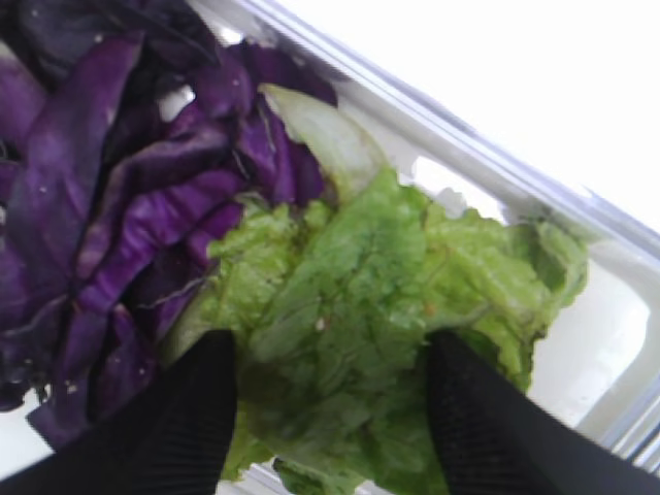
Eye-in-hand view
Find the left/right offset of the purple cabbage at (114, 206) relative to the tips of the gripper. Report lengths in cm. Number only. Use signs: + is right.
-5
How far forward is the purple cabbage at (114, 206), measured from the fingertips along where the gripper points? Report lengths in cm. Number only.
2
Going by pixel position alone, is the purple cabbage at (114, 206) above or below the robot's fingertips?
above
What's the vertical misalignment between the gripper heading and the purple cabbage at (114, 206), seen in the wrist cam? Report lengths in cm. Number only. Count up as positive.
3
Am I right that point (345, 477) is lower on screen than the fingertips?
yes
